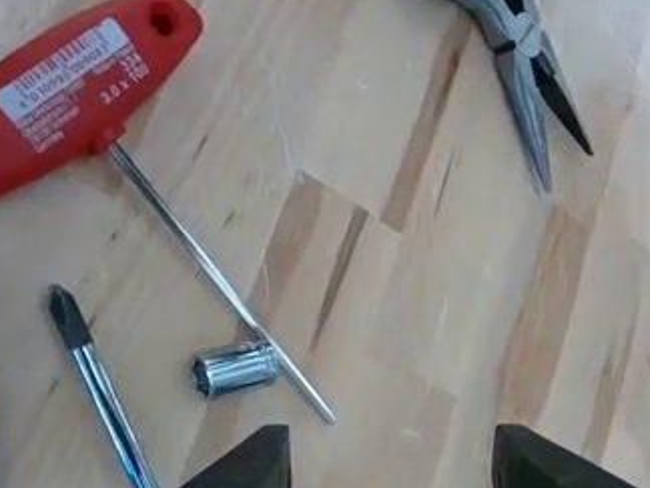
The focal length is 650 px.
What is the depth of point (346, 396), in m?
0.20
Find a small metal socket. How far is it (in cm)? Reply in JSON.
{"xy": [237, 368], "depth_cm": 17.5}
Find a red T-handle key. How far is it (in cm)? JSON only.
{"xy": [41, 115], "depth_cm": 14.2}
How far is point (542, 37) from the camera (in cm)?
24.1
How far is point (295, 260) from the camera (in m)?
0.19
